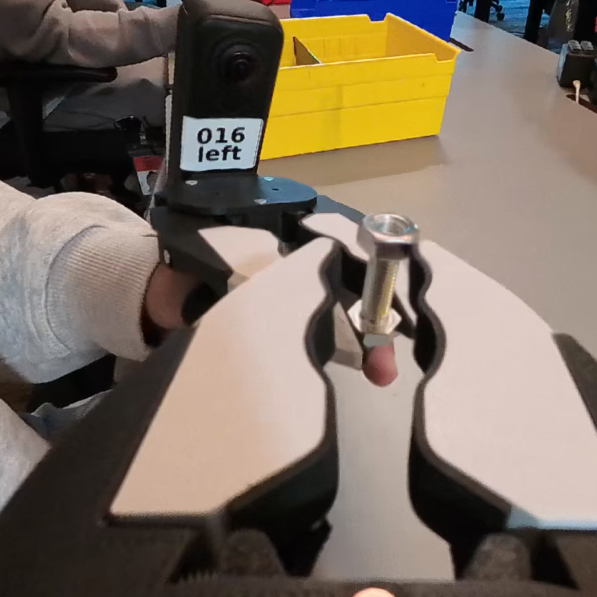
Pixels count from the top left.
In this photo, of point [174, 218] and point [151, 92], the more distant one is point [151, 92].
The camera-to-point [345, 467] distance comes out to 0.279 metres.
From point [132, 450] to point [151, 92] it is 1.115 metres.
